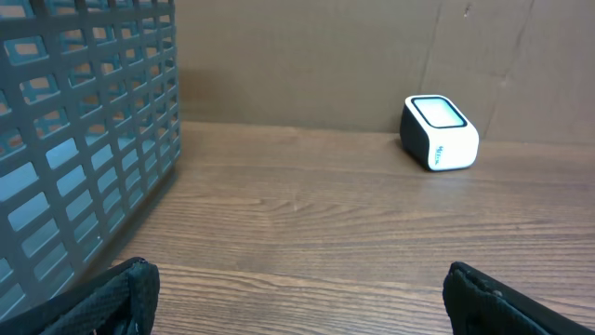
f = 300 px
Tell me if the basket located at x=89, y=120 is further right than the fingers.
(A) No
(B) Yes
A
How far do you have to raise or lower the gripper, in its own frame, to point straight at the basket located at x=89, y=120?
0.3 centimeters up
